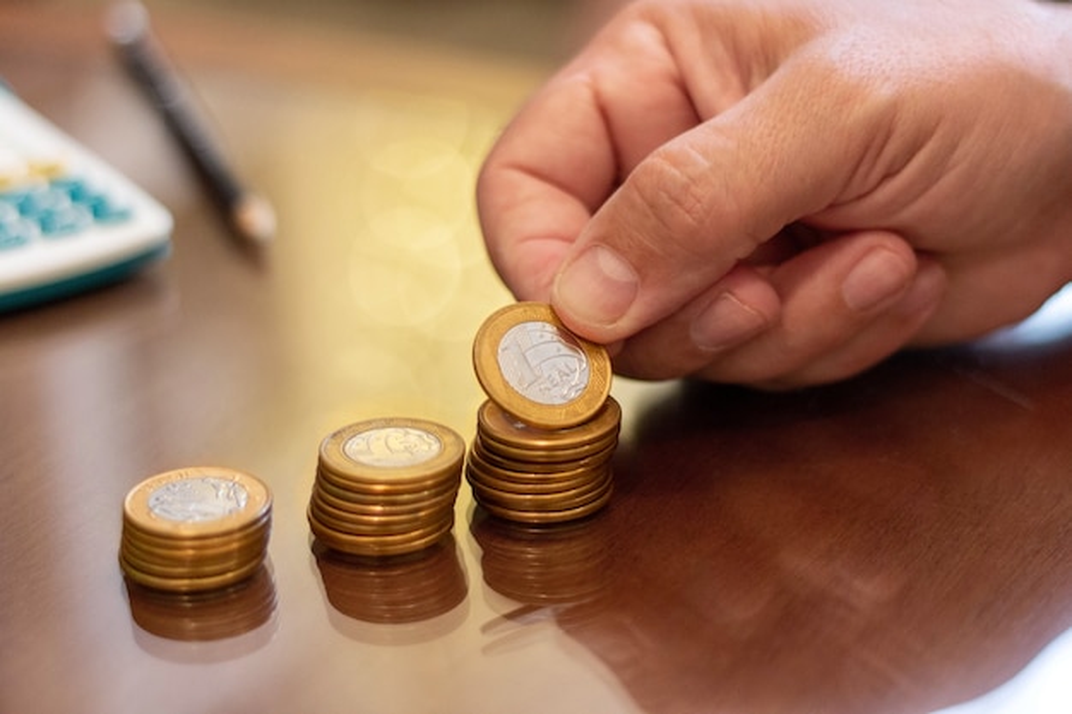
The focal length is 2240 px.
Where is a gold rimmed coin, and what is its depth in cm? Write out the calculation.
Position in the image: (199, 541)
Opposite edges: (125, 538), (268, 535)
Apparent size = √((268 − 125)² + (538 − 535)²) = 143 px
Actual size ≈ 2.6 cm
Depth = focal length × actual size ÷ apparent size = 2240 × 2.6 ÷ 143 = 40.7 cm
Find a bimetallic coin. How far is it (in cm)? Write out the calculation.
Position in the image: (197, 502)
Opposite edges: (124, 509), (271, 497)
Apparent size = √((271 − 124)² + (509 − 497)²) = 147 px
Actual size ≈ 2.7 cm
Depth = focal length × actual size ÷ apparent size = 2240 × 2.7 ÷ 147 = 41.1 cm
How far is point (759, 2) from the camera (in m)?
0.510
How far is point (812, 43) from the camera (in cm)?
48.1
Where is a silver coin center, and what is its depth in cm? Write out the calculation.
Position in the image: (197, 499)
Opposite edges: (149, 504), (249, 495)
Apparent size = √((249 − 149)² + (504 − 495)²) = 100 px
Actual size ≈ 1.8 cm
Depth = focal length × actual size ÷ apparent size = 2240 × 1.8 ÷ 100 = 40.3 cm
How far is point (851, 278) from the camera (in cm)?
49.2
